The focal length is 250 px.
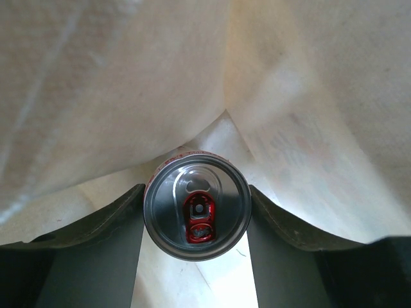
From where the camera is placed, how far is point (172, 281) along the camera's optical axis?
266 mm

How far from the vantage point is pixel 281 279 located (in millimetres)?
70

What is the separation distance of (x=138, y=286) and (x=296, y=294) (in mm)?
251

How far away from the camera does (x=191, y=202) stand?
0.121 metres

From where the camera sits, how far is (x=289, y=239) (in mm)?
69

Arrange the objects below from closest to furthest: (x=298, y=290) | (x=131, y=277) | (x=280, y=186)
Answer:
1. (x=298, y=290)
2. (x=131, y=277)
3. (x=280, y=186)

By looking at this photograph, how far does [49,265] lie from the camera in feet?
0.172

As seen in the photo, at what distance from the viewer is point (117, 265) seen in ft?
0.299

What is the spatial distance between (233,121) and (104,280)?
0.179m

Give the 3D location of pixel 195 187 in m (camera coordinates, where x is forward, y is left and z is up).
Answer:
(0.123, 0.006, -0.015)

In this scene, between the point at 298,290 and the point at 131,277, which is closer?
the point at 298,290

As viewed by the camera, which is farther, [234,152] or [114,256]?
[234,152]

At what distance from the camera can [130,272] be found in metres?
0.106

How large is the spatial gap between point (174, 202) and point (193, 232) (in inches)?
0.66

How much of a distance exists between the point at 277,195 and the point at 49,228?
0.703 ft

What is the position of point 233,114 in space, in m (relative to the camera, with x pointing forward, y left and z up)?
(0.225, -0.023, 0.039)

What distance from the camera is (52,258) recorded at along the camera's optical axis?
53mm

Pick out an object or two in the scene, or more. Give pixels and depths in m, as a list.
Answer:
- silver beverage can [196, 207]: 0.120 m
